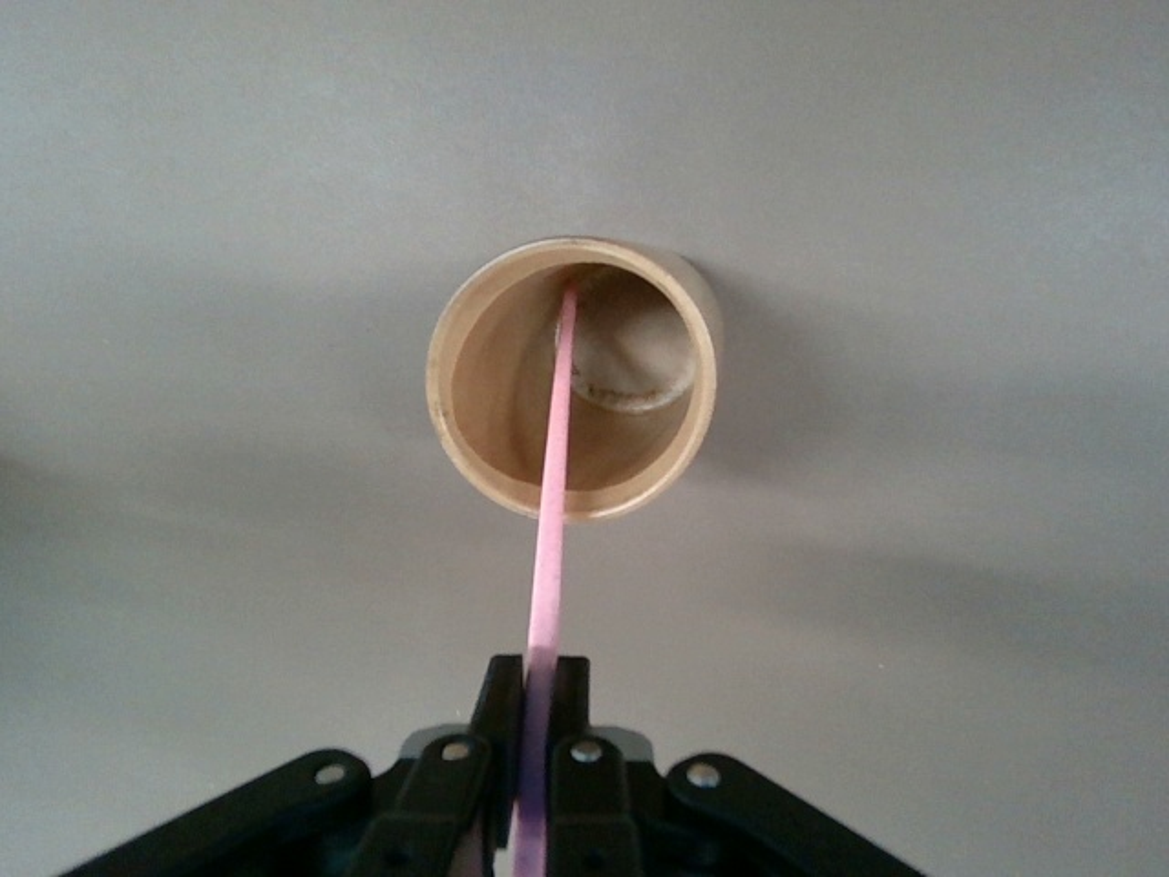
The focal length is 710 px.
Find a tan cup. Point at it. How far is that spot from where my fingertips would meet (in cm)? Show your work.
Where the fingertips would meet: pixel (542, 698), depth: about 16.4 cm
Tan cup: pixel (647, 315), depth: about 29.8 cm
Forward = object depth - fingertip depth = 29.8 - 16.4 = 13.4 cm
Right of the fingertips: about 3.5 cm
Down from the fingertips: about -11.3 cm
Straight-line distance = sqrt(forward^2 + right^2 + down^2) = sqrt(13.4^2 + 3.5^2 + (-11.3)^2) = 17.9 cm
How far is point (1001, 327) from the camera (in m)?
0.28
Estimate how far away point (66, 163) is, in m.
0.35
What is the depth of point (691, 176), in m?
0.29
